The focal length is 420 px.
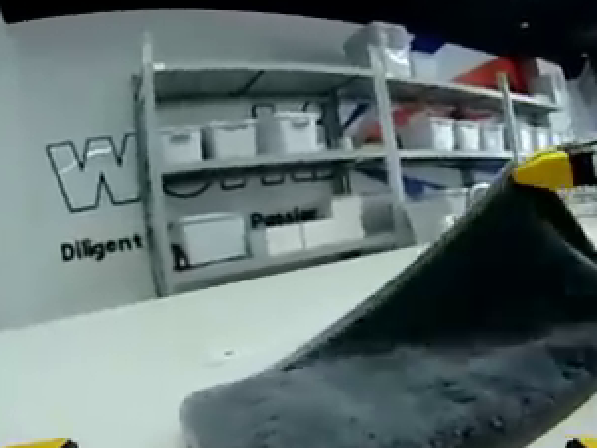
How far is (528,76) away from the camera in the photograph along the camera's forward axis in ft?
14.187

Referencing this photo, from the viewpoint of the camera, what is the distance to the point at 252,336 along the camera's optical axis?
1.789 feet

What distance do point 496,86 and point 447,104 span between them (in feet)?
3.870

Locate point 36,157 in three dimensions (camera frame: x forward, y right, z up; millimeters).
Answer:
(2248, -1641, 448)

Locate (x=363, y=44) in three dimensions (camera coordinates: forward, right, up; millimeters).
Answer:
(2938, 475, 1359)

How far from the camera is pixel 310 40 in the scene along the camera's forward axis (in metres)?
3.246

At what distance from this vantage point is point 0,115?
2.107 m

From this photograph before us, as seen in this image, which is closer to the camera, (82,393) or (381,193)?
(82,393)

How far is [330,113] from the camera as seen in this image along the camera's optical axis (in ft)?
10.651

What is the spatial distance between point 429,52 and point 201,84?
8.289ft

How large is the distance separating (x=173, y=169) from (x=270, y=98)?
119.5 centimetres

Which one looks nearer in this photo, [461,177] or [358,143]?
[358,143]

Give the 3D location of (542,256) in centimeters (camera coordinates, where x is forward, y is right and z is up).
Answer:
(28.4, 18.8, -2.2)

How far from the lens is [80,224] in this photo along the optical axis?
2.381m

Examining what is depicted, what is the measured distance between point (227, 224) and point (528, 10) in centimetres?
350.9

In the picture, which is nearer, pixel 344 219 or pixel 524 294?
pixel 524 294

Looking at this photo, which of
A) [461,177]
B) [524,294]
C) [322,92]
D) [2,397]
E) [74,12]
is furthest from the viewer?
[461,177]

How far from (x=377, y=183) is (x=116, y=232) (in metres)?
2.036

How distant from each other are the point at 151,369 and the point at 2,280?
2.312 meters

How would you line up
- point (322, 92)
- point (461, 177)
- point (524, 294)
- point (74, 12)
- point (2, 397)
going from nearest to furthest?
point (524, 294)
point (2, 397)
point (74, 12)
point (322, 92)
point (461, 177)

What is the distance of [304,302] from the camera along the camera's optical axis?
0.713 metres

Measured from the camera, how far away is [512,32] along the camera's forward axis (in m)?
3.769

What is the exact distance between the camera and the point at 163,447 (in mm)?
262
